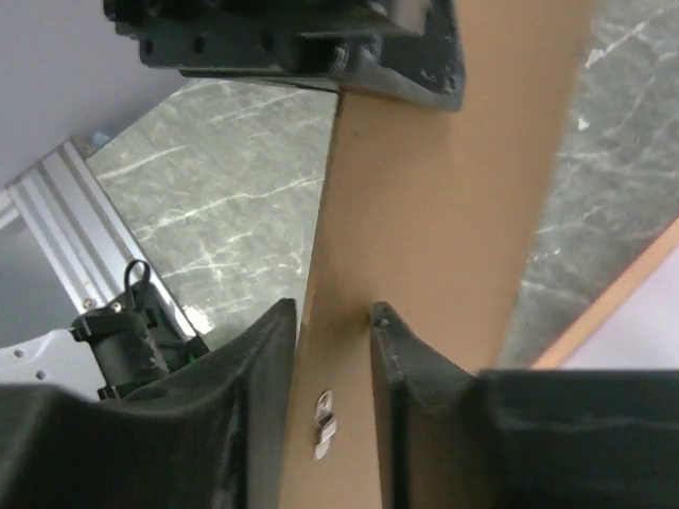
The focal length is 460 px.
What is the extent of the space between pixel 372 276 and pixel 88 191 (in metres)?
0.48

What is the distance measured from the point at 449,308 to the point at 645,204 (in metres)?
0.34

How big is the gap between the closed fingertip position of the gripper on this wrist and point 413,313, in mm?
41

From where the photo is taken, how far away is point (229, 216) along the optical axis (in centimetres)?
48.7

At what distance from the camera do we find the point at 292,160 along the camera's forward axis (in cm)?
49.0

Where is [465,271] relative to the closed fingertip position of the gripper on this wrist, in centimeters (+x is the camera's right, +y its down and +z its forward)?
(6.0, -1.0, 6.2)

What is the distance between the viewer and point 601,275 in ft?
1.38

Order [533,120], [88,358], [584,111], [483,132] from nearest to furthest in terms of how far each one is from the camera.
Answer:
[483,132], [533,120], [88,358], [584,111]

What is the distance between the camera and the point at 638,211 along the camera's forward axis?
0.43 metres

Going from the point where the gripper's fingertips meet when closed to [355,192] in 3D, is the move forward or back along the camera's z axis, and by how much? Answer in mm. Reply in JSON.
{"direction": "back", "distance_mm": 19}

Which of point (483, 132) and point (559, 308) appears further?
point (559, 308)

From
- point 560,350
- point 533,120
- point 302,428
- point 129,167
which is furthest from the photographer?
point 129,167

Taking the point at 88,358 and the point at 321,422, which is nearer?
the point at 321,422

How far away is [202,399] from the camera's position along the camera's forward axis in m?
0.07

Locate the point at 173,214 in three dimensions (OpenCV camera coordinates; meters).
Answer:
(-0.178, -0.043, 0.497)

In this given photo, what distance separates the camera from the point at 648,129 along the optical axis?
44.3 centimetres

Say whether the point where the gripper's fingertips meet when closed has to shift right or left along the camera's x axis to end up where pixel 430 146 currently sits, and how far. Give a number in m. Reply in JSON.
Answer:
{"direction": "right", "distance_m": 0.033}

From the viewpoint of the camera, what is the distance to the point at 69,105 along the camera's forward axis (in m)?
0.50

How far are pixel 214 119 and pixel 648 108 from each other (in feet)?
1.49

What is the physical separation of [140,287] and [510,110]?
15.69 inches

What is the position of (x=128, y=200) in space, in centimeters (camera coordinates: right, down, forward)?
(-23.0, -5.9, 50.8)

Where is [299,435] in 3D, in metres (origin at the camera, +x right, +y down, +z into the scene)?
(-0.011, 0.052, 0.134)

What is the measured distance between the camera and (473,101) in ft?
0.59

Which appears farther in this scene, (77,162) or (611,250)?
(77,162)

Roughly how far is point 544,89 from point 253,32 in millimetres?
218

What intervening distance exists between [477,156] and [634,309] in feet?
1.03

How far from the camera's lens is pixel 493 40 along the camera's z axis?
188mm
